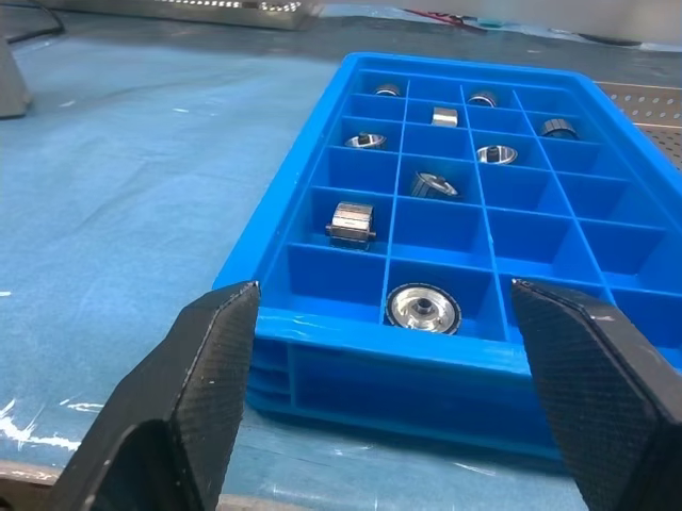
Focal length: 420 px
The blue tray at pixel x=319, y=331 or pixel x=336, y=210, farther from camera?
pixel x=336, y=210
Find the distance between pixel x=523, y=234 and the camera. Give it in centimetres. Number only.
24.6
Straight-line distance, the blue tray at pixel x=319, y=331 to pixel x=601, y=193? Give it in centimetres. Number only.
23.9
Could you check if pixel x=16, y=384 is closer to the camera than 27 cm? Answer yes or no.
yes
